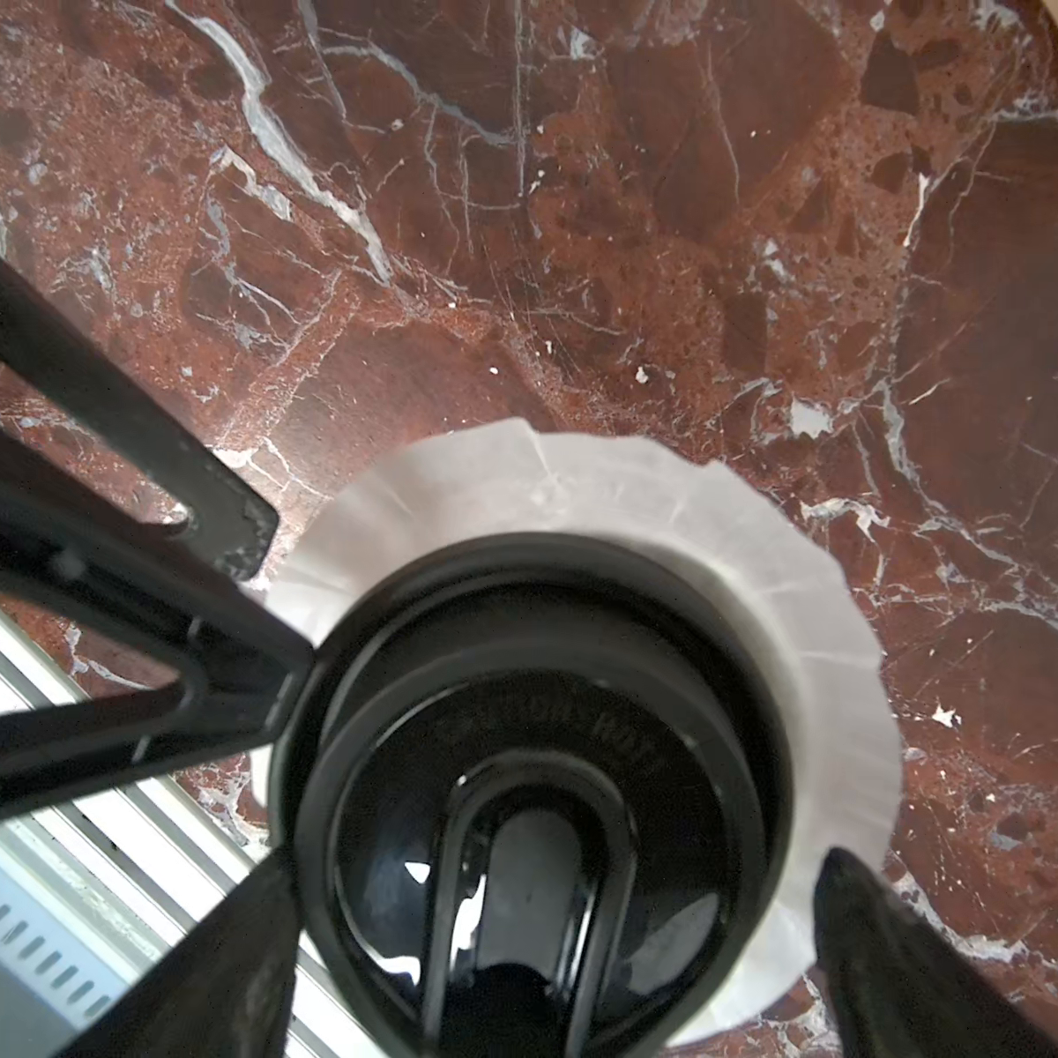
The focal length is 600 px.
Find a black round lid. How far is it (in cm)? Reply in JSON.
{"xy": [541, 828], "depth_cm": 8.7}
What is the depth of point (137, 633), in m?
0.067
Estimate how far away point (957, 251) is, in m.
0.257
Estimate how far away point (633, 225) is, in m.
0.251
